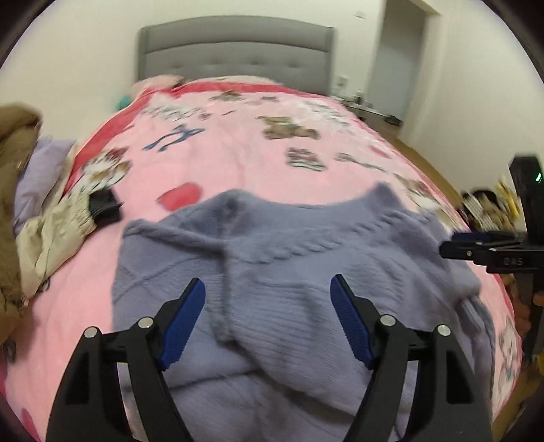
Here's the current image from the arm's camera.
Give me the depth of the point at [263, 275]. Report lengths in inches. 8.4 in
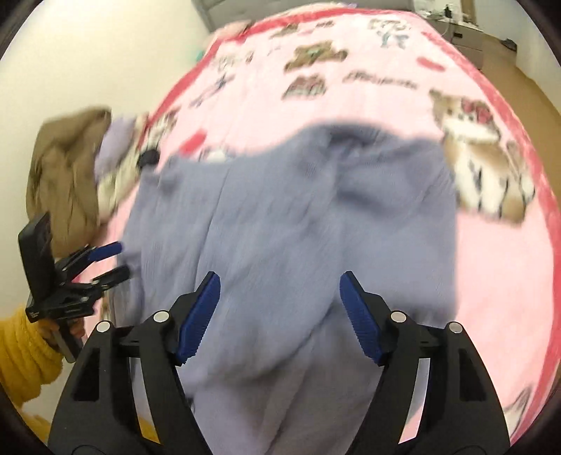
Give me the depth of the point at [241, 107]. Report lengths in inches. 18.1 in
